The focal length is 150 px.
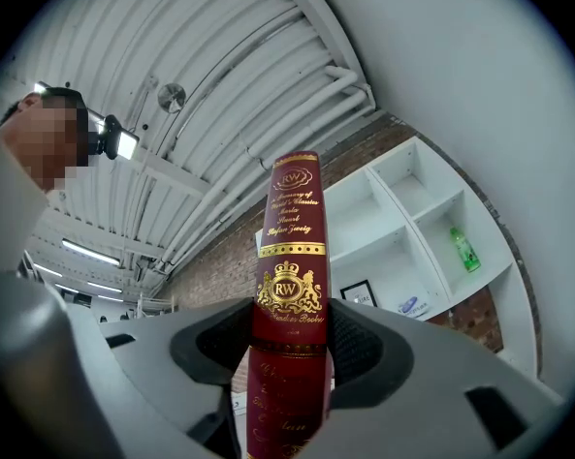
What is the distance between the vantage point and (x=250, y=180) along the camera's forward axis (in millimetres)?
1266

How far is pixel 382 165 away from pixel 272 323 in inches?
30.27

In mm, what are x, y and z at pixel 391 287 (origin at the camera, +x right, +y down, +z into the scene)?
(493, 276, 580)

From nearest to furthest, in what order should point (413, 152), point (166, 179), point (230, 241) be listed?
1. point (413, 152)
2. point (166, 179)
3. point (230, 241)

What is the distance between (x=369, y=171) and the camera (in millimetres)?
584

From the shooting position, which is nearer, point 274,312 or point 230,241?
point 274,312

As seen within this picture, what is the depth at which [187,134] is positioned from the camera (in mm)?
1095

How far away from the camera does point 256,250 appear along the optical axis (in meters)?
1.34

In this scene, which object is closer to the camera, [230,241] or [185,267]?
[230,241]

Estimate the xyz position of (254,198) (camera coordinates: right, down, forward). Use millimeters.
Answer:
(-367, -340, 1590)

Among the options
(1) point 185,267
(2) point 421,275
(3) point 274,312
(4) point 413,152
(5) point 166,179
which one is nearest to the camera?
(3) point 274,312

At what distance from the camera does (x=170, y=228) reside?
2084mm

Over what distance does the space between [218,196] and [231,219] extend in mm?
323

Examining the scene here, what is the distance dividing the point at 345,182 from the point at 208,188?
1554mm

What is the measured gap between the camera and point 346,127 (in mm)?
1147

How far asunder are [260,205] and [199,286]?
1477 mm

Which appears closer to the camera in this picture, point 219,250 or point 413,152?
point 413,152

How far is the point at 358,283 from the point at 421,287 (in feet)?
1.00

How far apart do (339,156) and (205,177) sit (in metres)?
1.49

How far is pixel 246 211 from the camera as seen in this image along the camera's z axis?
1659 mm

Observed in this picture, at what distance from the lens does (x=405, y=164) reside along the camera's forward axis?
0.59 metres

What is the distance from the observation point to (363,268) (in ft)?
2.27

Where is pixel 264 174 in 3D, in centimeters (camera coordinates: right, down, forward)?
(-21.5, -50.4, 129.1)
